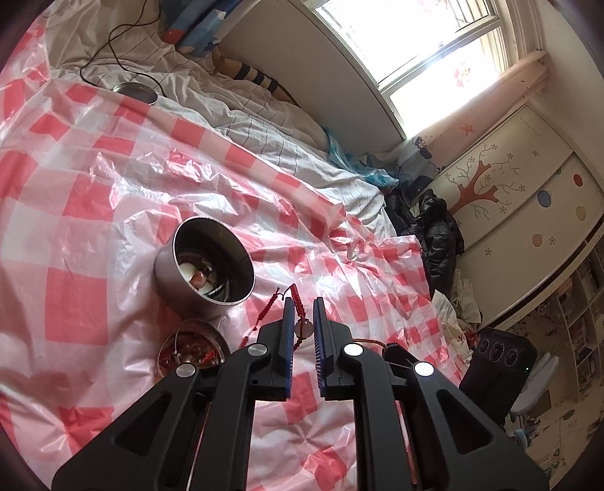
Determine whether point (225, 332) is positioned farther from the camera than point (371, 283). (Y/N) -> N
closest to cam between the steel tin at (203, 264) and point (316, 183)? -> the steel tin at (203, 264)
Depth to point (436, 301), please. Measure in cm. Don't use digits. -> eighty-two centimetres
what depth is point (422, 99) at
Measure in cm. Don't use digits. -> one hundred nine centimetres
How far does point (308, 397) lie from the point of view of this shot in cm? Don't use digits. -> twenty-four centimetres
